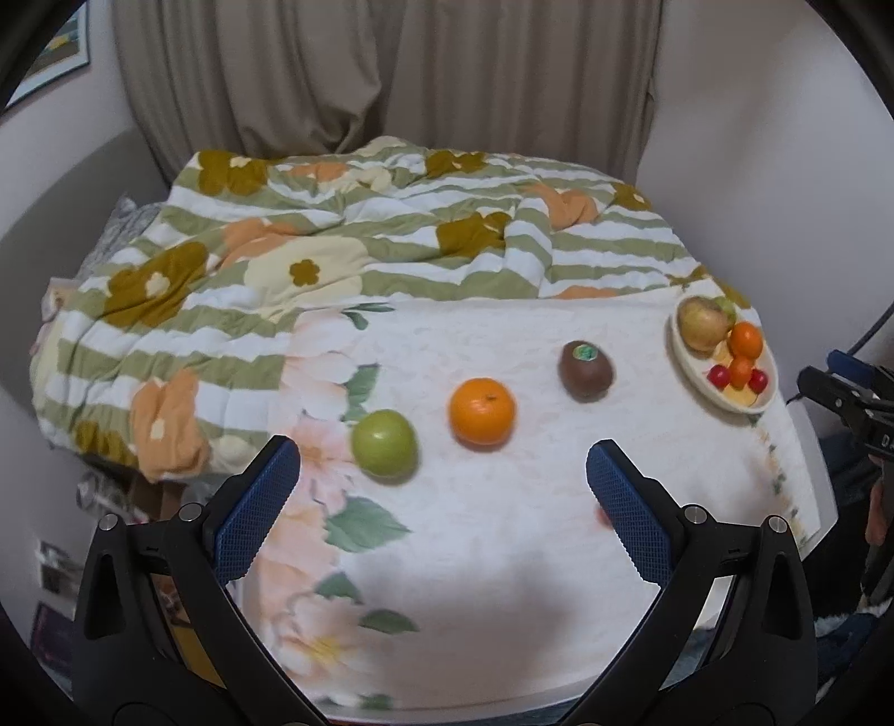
[request] Switching this landscape shot to portrait by rotating it 90 degrees to the left, is the green apple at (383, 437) above or below the small red fruit at (718, 374)?
[reply] below
[request] From the camera's view, which side of the green apple should you push, right or left, to slide it toward the small red fruit at (718, 374)?
[reply] left
